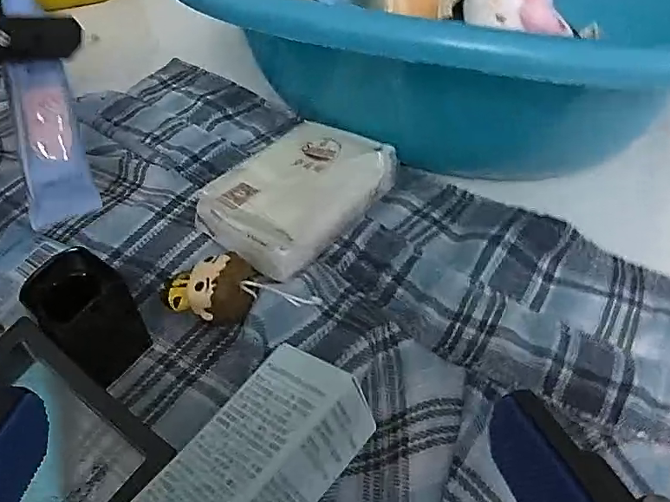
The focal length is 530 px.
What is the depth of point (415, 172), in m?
0.247
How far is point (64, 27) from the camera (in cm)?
19.3
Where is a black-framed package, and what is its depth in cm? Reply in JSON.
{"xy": [59, 474], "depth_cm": 15.0}
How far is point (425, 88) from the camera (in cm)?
18.9
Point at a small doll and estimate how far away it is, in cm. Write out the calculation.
Position in the image: (215, 287)
Endpoints: (199, 319), (222, 254)
Size in the image = √((222 − 199)² + (319 − 254)²) = 69 px
Real size ≈ 2.6 cm
Distance from the camera = focal length × real size ÷ size in the image = 530 × 2.6 ÷ 69 = 20.0 cm
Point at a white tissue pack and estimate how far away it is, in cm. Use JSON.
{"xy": [295, 196], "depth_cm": 21.5}
